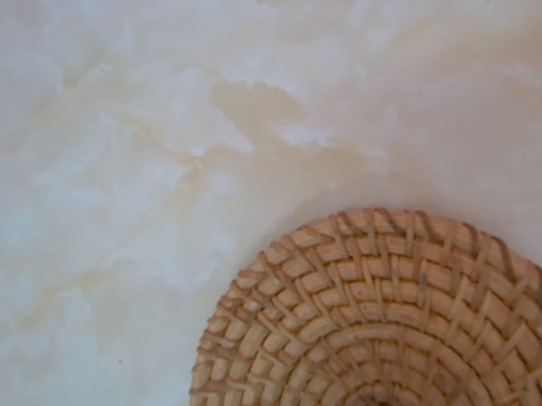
(1) Which is nearer in depth, the point at [18, 388] or the tan rattan coaster @ [411, 337]?
Solution: tan rattan coaster @ [411, 337]
(2) Find the distance between the point at [446, 145] and the camera. Use centimeters. Just the number.
Solution: 9.2
(3) Looking at this photo, what's the depth of the point at [45, 106], in centimeters? Just the number.
Solution: 14.3
(4) The point at [66, 161] — depth, in centimeters? Just the number.
Solution: 13.8
(5) How long would a straight line from the tan rattan coaster @ [411, 337] to the point at [18, 388] be, in centimeters? Just the number.
Solution: 12.8
(6) Estimate the distance between the camera and the point at [169, 123]. Use centimeters. Just the number.
Solution: 12.4
(7) What depth would a depth sensor at the camera report for the point at [167, 149], in centimeters? Just the number.
Solution: 12.4
